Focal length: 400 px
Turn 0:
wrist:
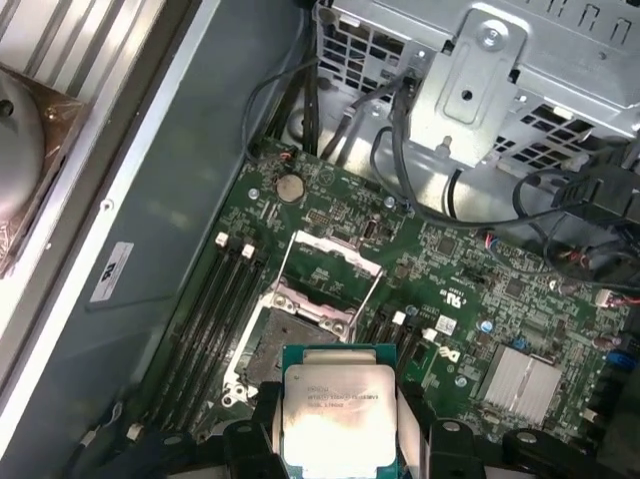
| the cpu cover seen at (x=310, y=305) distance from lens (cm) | 28 |
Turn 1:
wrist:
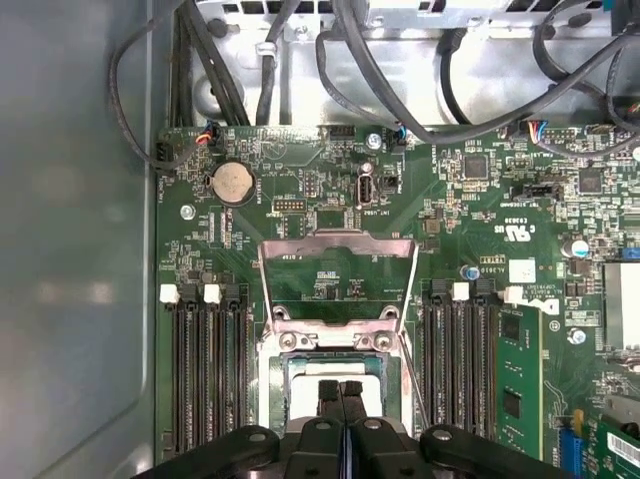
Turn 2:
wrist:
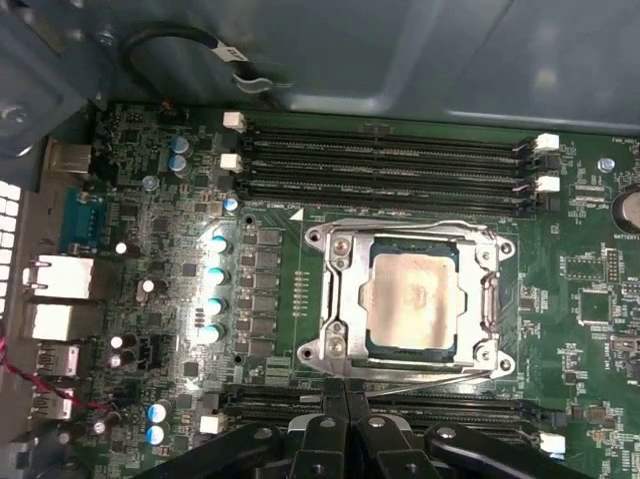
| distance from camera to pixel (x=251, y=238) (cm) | 19 |
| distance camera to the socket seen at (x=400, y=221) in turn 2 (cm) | 19 |
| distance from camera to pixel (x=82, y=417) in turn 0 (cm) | 23 |
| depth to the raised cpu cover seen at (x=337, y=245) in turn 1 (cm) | 19 |
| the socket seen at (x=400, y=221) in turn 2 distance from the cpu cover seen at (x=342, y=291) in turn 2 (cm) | 4 |
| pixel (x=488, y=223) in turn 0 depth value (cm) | 28 |
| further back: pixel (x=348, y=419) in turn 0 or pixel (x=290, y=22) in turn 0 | pixel (x=290, y=22) in turn 0 |
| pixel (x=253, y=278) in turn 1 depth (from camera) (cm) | 20 |
